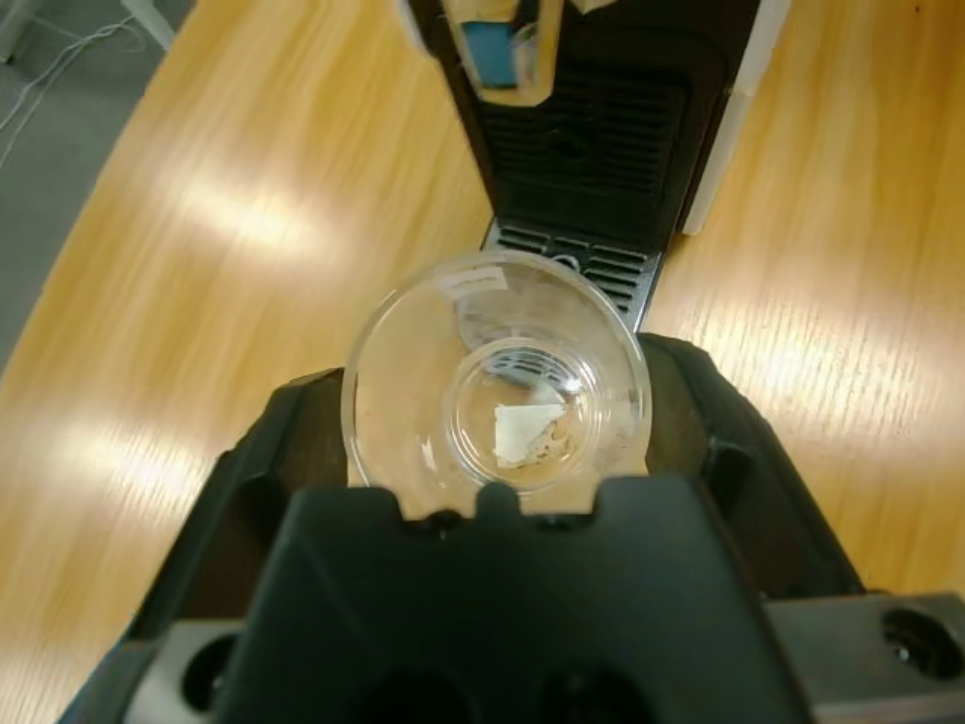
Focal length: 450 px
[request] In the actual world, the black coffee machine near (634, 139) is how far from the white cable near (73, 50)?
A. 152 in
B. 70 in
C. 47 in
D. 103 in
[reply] D
